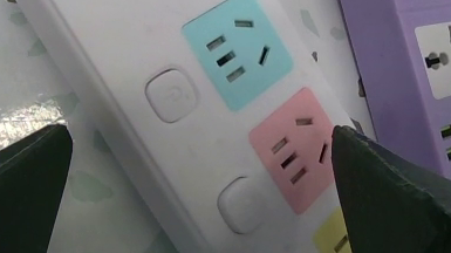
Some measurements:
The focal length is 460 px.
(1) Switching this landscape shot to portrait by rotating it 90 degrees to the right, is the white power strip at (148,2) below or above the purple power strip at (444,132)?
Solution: above
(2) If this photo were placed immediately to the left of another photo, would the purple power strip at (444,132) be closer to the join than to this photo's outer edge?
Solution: yes
